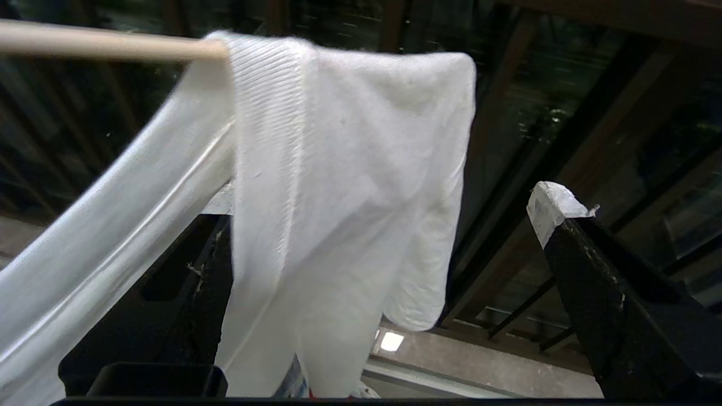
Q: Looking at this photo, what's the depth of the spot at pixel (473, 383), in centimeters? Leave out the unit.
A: 86.1
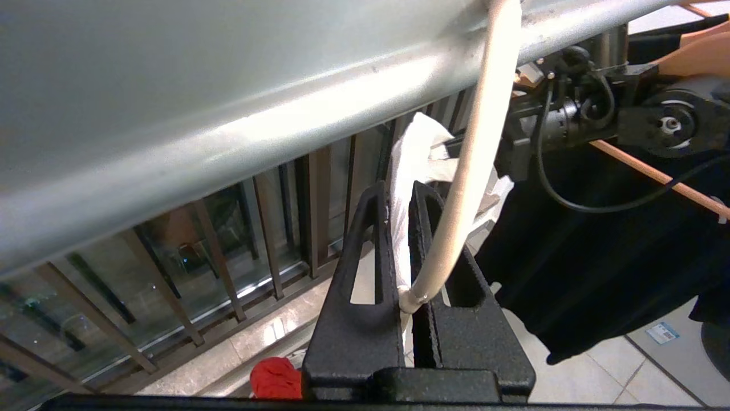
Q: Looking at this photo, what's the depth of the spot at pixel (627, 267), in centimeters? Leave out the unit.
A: 65.6
